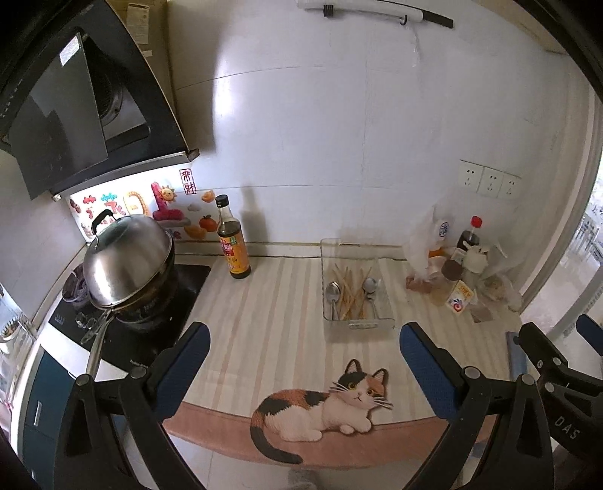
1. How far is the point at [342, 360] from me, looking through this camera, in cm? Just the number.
45.6
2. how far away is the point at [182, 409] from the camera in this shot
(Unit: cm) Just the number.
35.9
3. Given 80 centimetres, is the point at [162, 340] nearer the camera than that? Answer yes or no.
Yes.
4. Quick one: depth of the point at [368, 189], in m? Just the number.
0.557
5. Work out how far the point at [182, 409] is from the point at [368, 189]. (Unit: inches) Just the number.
26.6
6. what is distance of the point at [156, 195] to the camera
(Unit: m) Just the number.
0.605
